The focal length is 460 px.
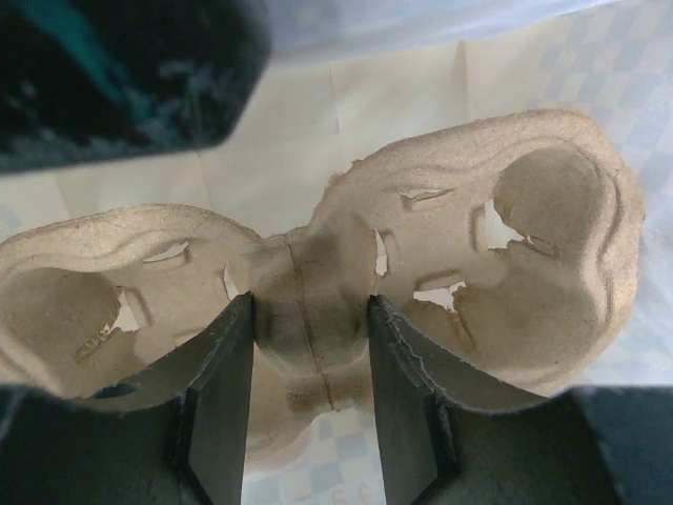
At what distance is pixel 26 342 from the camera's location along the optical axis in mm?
139

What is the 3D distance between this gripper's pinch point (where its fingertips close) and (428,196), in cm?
5.2

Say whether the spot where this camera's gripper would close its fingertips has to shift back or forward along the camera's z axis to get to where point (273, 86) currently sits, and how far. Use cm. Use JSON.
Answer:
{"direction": "forward", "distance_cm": 16.6}

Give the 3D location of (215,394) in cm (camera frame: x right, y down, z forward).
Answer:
(-2.2, 2.6, 8.1)

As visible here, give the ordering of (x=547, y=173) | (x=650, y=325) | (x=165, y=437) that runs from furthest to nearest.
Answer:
(x=650, y=325) → (x=547, y=173) → (x=165, y=437)

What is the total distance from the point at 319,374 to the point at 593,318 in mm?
94

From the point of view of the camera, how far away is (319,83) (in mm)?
318

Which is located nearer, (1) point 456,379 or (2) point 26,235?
(1) point 456,379

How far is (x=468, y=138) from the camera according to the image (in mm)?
127

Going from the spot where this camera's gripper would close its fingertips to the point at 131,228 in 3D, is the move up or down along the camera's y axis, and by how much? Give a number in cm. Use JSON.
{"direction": "up", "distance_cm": 2.4}

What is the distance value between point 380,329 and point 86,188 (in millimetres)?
268

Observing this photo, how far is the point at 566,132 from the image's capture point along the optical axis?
0.130 meters

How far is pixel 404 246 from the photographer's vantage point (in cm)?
16.0

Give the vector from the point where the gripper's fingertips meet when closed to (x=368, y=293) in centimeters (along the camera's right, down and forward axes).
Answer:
(1.8, -0.4, 0.2)

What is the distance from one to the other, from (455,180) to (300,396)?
91 mm

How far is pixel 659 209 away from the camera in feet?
1.241

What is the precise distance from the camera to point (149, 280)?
157 millimetres

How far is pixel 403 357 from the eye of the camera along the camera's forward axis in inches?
3.63

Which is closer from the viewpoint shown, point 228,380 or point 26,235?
point 228,380

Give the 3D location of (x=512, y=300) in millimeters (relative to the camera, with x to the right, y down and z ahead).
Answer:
(66, 18, 172)

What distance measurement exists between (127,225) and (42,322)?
52mm

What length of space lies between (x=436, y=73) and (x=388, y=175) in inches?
9.36

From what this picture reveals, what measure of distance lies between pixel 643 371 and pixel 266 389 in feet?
1.092

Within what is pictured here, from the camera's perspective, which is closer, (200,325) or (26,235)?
(26,235)

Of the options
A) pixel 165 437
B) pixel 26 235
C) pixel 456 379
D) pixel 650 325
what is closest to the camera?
pixel 165 437

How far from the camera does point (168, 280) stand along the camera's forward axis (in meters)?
0.158

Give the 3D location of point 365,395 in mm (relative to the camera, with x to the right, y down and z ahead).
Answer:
(10, 51, 164)
